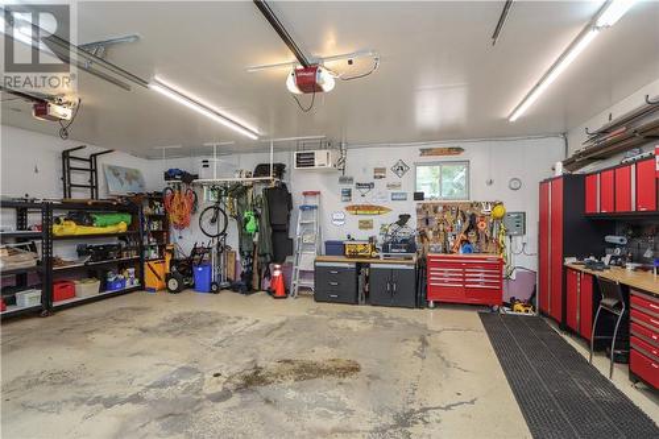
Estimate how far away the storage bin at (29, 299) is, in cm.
474.2
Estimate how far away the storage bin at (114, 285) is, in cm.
618.4
